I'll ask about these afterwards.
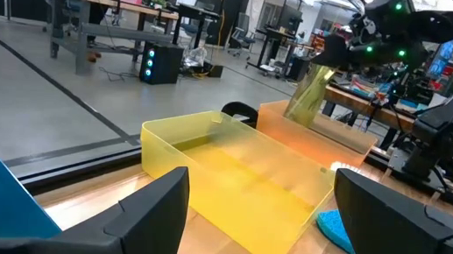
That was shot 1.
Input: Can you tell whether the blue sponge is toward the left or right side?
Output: right
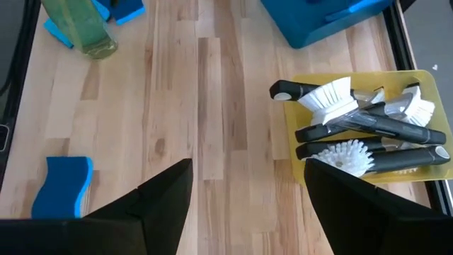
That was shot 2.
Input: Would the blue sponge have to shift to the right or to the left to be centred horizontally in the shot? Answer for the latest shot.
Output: right
